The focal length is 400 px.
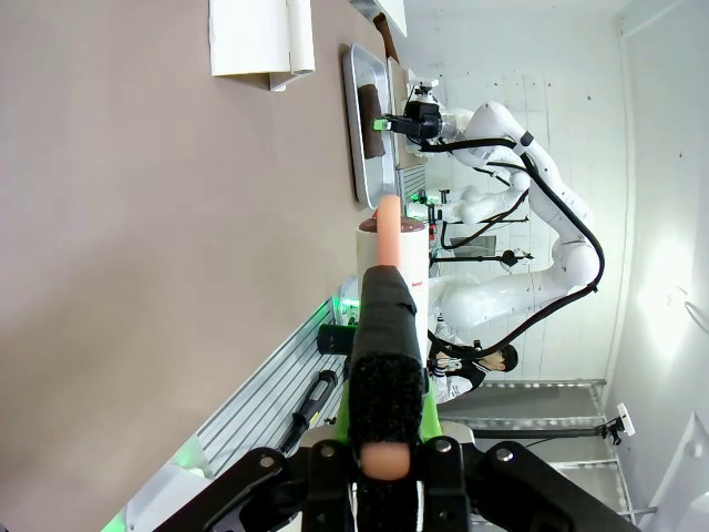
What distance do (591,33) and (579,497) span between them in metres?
4.22

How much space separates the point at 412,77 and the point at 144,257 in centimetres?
253.0

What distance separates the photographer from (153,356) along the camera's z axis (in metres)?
0.31

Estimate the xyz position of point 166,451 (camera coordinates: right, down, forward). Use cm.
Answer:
(-17.0, 16.2, 31.1)

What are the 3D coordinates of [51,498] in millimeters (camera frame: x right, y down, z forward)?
(-210, 156, 187)

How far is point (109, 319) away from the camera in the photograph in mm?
262

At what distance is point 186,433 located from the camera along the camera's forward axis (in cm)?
33.9

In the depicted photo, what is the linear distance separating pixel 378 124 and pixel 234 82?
0.49 meters

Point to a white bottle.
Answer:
[413, 249]

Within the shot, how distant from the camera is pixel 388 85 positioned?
1.02 meters

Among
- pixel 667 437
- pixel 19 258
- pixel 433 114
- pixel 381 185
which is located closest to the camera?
pixel 19 258

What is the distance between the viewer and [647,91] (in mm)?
2507

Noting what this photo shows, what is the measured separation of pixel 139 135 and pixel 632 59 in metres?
4.04

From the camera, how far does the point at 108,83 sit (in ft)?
0.80

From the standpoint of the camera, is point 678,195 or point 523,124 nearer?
point 678,195

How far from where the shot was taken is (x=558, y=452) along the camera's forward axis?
3.05 m

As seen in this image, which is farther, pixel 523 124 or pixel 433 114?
pixel 523 124

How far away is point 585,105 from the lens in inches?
122.89
